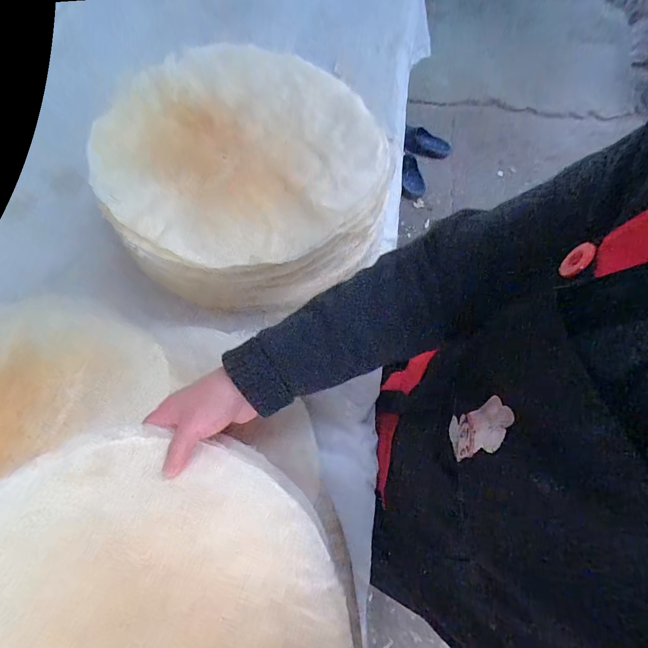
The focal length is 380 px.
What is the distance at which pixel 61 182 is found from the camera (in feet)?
1.87

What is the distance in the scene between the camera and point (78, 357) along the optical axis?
462 mm

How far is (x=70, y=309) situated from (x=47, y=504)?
260mm

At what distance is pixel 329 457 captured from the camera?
1.367 ft

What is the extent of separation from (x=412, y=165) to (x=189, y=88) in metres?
1.47

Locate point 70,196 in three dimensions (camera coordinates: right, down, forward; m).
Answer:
(-0.374, -0.187, 0.562)

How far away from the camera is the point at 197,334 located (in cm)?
48.2

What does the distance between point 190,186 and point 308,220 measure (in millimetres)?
155

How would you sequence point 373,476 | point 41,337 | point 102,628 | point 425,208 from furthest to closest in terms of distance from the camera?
point 425,208
point 41,337
point 373,476
point 102,628

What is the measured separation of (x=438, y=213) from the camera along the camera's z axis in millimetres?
1826

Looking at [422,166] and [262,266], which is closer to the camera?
[262,266]

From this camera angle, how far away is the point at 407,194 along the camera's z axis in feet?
5.70

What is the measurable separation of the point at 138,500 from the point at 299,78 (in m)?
0.57

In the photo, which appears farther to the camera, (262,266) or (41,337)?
(41,337)

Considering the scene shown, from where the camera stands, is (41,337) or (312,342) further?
(41,337)

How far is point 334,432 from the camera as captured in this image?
0.43m

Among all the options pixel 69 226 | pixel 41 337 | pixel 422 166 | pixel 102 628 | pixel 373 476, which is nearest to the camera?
pixel 102 628

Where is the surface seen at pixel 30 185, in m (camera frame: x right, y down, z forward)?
(-0.435, -0.205, 0.564)

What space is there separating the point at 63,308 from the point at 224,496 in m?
0.34

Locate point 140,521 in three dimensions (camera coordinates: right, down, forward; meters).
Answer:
(-0.159, 0.171, 0.330)

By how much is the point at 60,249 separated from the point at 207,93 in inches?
11.74

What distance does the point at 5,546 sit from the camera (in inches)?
12.40

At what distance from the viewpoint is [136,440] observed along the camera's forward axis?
0.35 meters
